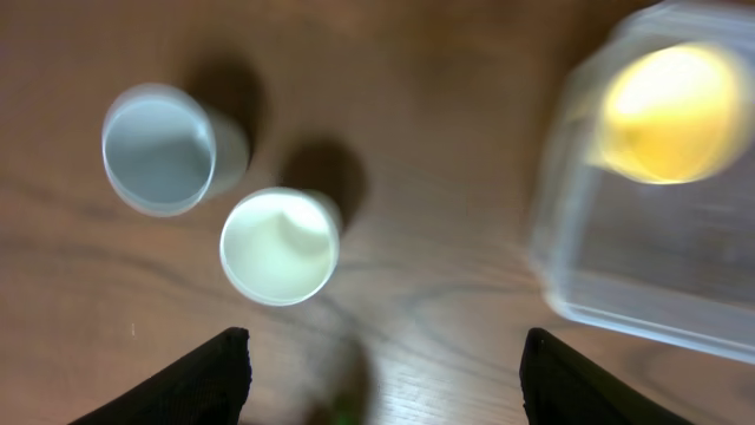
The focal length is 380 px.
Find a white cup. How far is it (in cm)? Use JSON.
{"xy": [281, 229], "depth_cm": 31.0}
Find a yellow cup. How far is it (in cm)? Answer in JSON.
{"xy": [673, 135], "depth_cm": 23.4}
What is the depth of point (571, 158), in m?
0.30
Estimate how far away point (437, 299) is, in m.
0.33
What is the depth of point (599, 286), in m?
0.32
